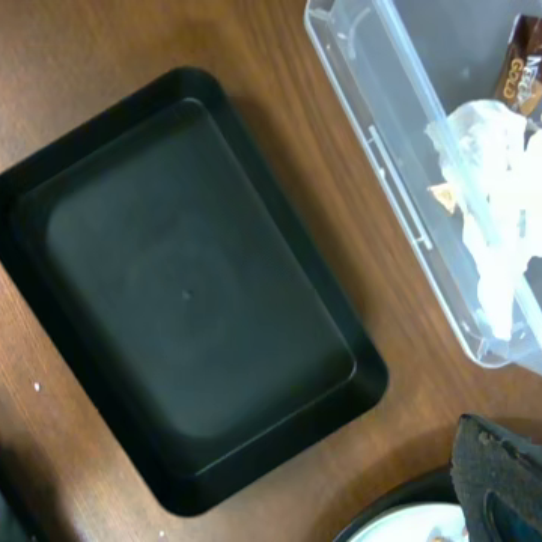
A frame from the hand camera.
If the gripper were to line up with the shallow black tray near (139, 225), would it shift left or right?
left

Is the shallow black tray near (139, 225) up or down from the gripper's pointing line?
down

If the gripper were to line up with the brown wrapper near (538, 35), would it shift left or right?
right

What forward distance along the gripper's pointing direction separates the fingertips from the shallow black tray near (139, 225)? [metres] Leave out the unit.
0.270

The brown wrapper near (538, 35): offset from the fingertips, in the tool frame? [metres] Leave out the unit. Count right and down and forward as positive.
0.233, -0.072, 0.324

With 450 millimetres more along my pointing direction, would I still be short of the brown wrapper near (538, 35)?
No.

